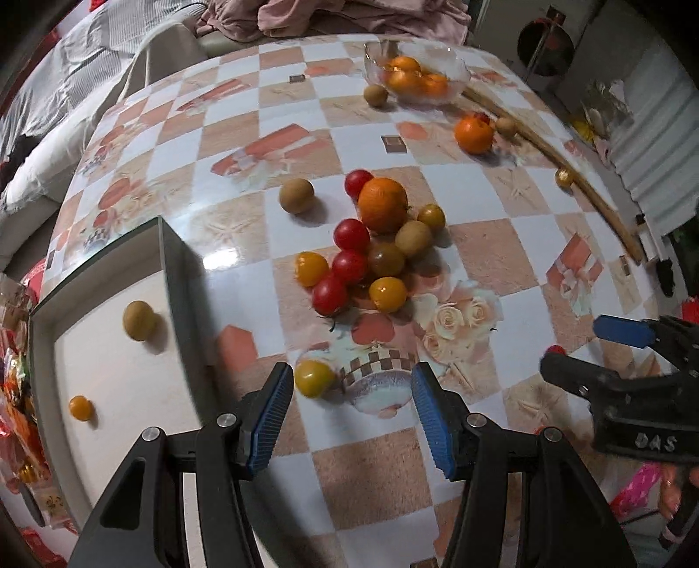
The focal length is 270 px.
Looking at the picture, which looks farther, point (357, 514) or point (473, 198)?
point (473, 198)

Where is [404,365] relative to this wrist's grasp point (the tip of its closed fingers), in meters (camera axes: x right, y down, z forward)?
(0.033, 0.007, 0.031)

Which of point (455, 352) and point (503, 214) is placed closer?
point (455, 352)

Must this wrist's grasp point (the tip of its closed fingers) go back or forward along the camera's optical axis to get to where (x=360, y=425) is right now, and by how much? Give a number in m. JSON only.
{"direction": "forward", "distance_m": 0.019}

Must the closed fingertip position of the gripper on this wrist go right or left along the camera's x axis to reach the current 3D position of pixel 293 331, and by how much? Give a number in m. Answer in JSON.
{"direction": "left", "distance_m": 0.036}

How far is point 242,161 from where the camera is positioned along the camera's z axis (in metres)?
0.204

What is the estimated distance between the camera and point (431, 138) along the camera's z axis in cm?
22.2

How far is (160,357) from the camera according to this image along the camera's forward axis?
0.490ft

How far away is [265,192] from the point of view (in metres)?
0.194

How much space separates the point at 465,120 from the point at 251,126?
21.1cm

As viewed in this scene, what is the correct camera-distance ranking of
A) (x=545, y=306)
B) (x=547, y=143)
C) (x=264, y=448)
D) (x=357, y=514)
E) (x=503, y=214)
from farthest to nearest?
(x=547, y=143) > (x=503, y=214) > (x=545, y=306) > (x=357, y=514) > (x=264, y=448)

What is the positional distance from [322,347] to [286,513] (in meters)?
0.115

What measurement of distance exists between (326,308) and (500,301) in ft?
0.409

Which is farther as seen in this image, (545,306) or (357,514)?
(545,306)

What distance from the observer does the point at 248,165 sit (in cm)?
20.2

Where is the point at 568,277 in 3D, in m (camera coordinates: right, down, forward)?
(0.196, -0.019, 0.186)

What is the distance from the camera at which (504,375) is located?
0.160m

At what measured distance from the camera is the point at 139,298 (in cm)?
16.2

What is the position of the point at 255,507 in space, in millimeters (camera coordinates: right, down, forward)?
(-56, 122, 115)

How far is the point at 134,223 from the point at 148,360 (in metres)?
0.133

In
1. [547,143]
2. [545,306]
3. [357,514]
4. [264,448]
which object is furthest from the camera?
[547,143]

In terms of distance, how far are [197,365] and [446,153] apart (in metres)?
0.266

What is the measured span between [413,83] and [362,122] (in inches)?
3.07

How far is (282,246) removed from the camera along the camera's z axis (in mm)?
181

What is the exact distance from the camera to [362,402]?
154 millimetres

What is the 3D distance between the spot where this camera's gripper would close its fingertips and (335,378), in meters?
0.031

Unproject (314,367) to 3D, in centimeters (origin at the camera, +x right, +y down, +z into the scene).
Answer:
(-2.0, 3.8, 14.3)
